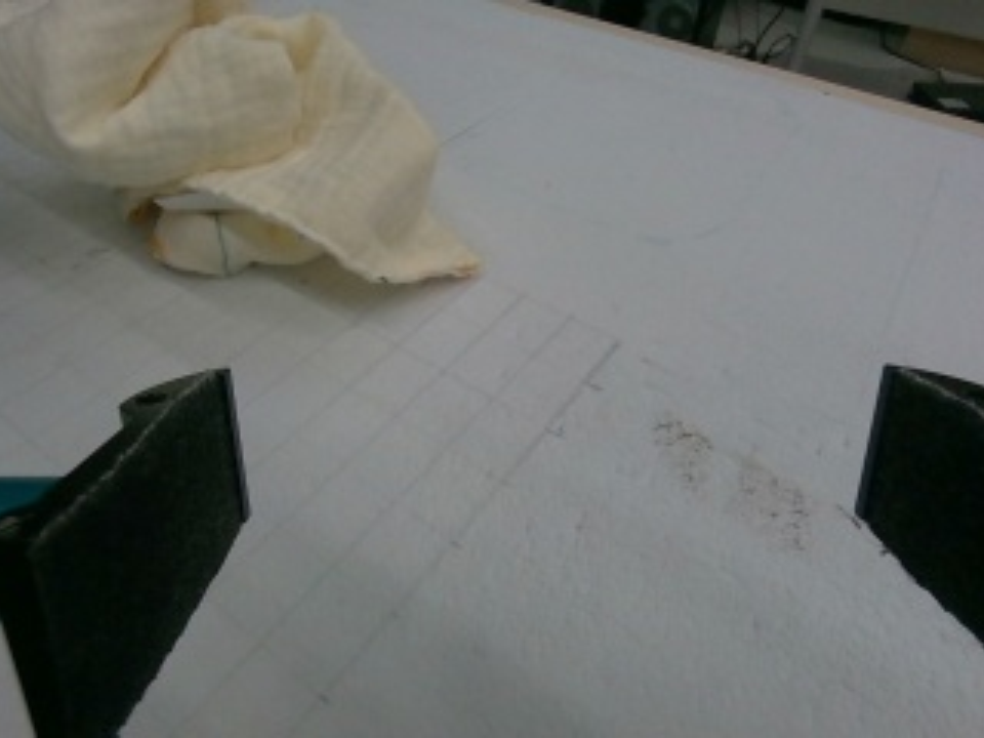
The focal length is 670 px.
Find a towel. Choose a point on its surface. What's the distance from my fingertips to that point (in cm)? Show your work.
Where the fingertips would meet: pixel (532, 407), depth ≈ 11.2 cm
Towel: pixel (219, 109), depth ≈ 21.4 cm
Forward = object depth - fingertip depth = 21.4 - 11.2 = 10.2 cm
Right of the fingertips ≈ -9.2 cm
Down from the fingertips ≈ -9.0 cm
Total distance = sqrt(forward^2 + right^2 + down^2) = sqrt(10.2^2 + (-9.2)^2 + (-9.0)^2) = 16.4 cm
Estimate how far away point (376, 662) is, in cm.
15.3
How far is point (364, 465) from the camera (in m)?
0.19
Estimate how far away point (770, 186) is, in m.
0.31
